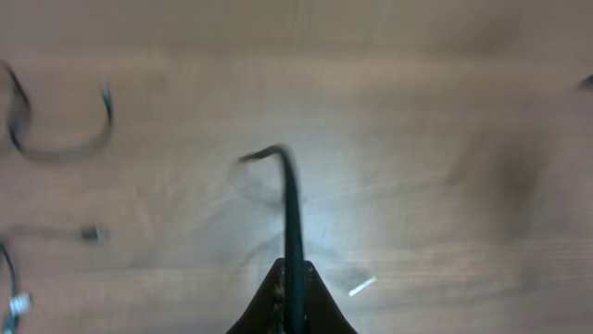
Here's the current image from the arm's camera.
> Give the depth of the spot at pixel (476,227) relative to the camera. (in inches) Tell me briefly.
About 18.8 inches.
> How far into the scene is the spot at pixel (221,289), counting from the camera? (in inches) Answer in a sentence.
It's about 16.1 inches away.
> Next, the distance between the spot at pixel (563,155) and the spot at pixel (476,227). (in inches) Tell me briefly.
Around 9.1 inches.
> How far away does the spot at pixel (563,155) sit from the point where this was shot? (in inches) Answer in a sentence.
I'd estimate 21.1 inches.
